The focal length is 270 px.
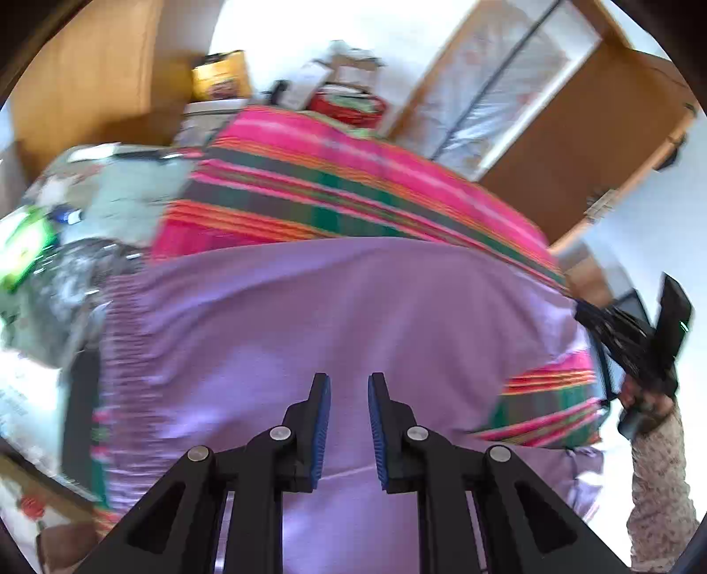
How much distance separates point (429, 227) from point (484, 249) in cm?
11.7

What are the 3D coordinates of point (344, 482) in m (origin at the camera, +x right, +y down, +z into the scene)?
(-0.004, 0.119, 0.159)

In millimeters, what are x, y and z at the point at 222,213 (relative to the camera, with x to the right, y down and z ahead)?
(-124, -93, 229)

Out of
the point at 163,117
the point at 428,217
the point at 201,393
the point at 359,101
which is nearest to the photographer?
the point at 201,393

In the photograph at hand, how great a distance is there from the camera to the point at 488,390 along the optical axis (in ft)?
0.830

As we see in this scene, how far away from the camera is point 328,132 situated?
1.238 ft

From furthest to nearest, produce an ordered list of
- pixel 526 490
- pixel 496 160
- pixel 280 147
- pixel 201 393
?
1. pixel 496 160
2. pixel 280 147
3. pixel 201 393
4. pixel 526 490

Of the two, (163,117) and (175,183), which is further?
(163,117)

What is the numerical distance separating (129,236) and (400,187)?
1.368 ft

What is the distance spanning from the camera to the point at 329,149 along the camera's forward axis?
0.351 meters

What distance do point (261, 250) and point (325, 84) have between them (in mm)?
1029

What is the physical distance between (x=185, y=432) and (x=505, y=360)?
0.327 meters

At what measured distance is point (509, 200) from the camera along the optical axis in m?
1.259

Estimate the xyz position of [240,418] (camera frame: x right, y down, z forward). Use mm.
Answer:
(-72, 71, 156)

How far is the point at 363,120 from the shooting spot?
2.832 ft

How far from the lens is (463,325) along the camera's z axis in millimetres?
276

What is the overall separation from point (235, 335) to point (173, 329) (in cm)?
4.7

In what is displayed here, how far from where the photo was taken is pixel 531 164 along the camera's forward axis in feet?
3.658

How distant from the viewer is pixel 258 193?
0.845 feet

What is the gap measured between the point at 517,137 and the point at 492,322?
1.768m

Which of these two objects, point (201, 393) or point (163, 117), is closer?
point (201, 393)

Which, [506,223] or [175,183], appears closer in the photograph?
[175,183]

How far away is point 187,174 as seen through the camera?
1.252 feet
